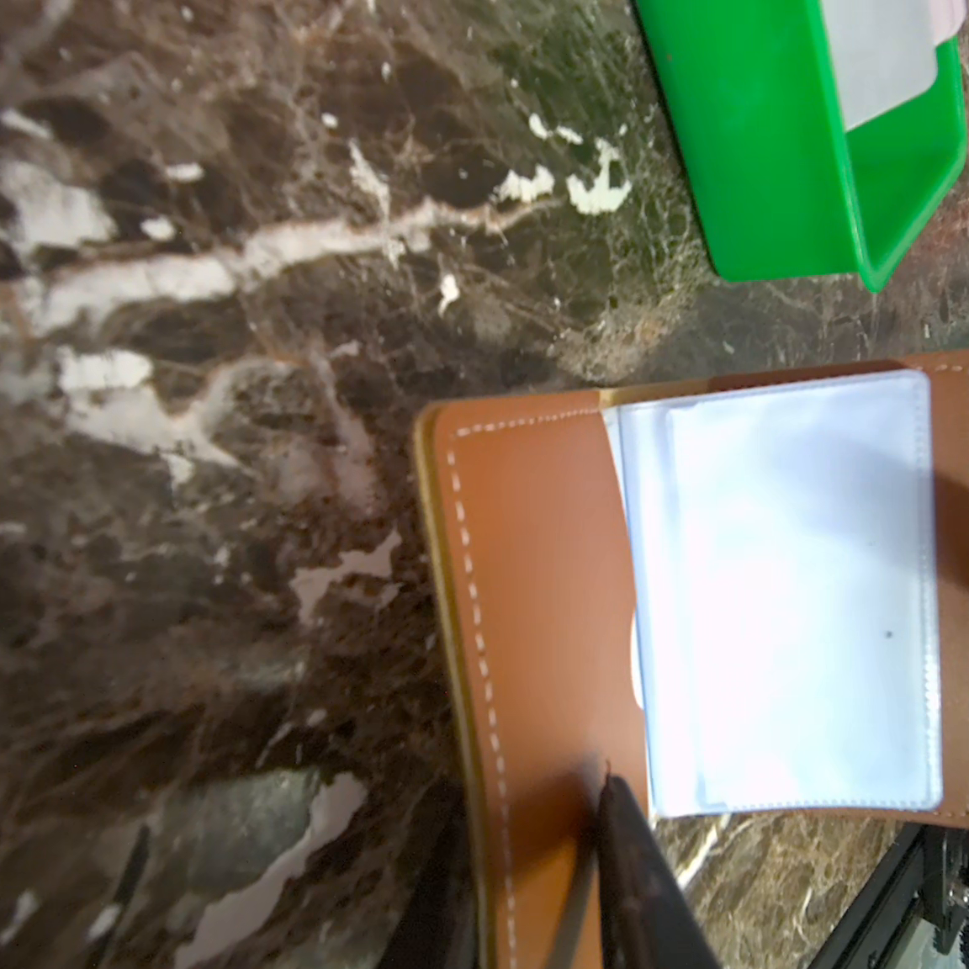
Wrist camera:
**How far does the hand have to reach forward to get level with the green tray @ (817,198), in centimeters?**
7.4cm

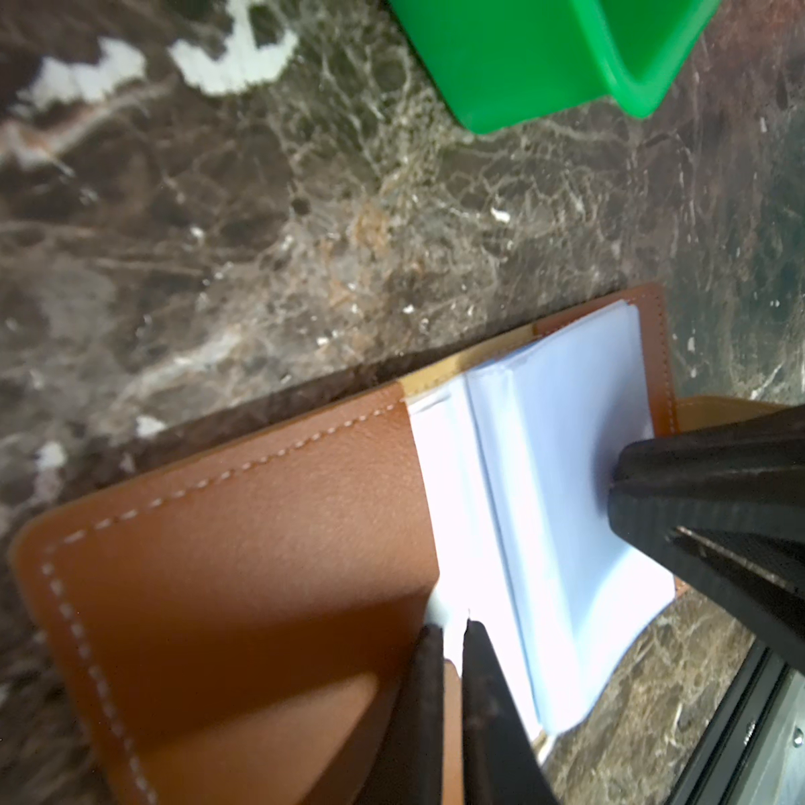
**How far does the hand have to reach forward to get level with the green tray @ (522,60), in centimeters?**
3.0cm

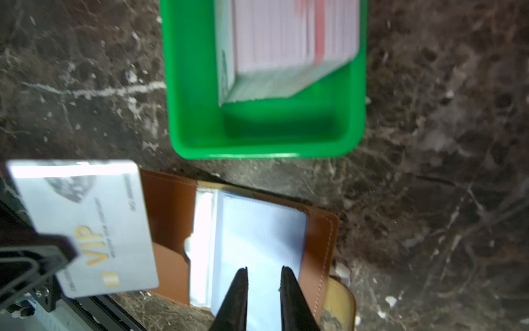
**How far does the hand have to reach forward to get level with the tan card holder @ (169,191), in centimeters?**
6.4cm

